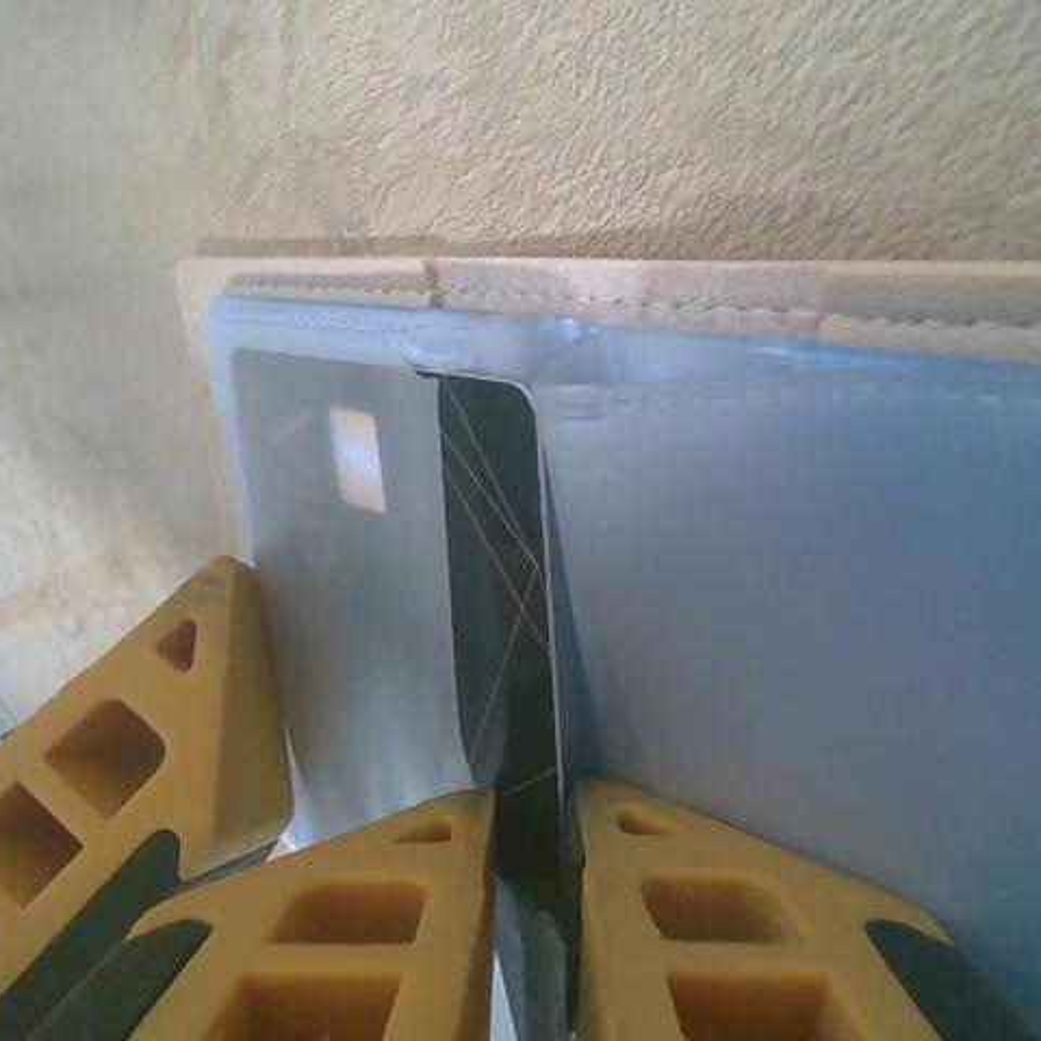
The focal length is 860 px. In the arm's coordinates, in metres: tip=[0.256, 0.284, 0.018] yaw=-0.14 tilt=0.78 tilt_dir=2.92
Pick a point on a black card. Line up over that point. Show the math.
Black card: at (504, 630)
Spot straight below the gripper: (539, 823)
Offset right in the image ≈ -0.005 m
Offset up in the image ≈ 0.022 m
Image right, in the arm's axes = (cos(yaw), sin(yaw)) = (cos(-0.14), sin(-0.14)) = (0.990, -0.140)
Image up, in the arm's axes = (-sin(yaw), cos(yaw)) = (0.140, 0.990)
Move = offset right × image right + offset up × image up = -0.005 × (0.990, -0.140) + 0.022 × (0.140, 0.990) = (-0.002, 0.022) m
New position = tip + move = (0.256, 0.284) + (-0.002, 0.022) = (0.254, 0.306) m
Distance to move = √((-0.002)² + 0.022²) = 0.022 m
Lined up before the move (within 0.02 m)? 0.022 ≥ 0.02, so no
